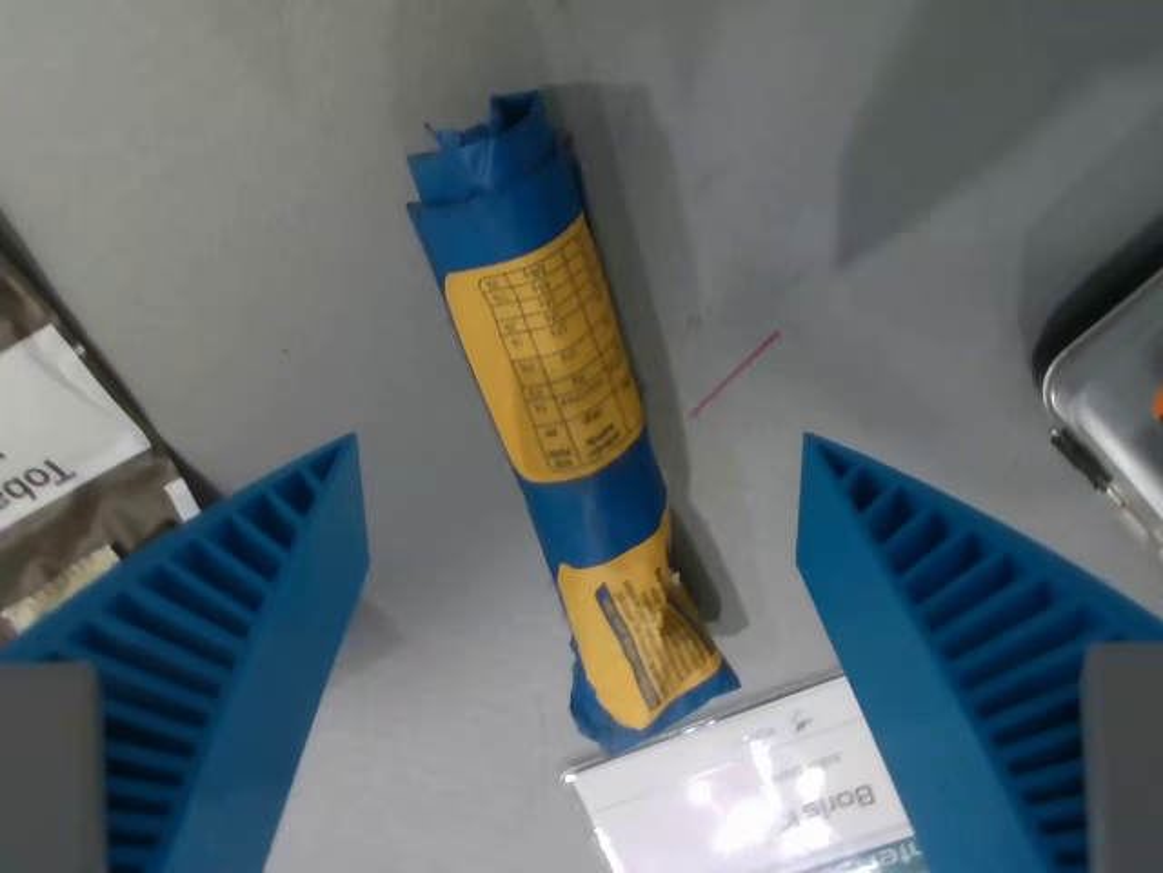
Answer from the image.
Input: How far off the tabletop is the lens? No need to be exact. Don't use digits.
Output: Twenty-four centimetres.
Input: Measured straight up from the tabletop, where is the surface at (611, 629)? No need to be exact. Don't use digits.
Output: Three centimetres.
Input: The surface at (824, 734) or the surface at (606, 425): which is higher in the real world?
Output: The surface at (606, 425).
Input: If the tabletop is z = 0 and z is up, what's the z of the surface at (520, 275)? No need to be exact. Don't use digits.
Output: Three centimetres.
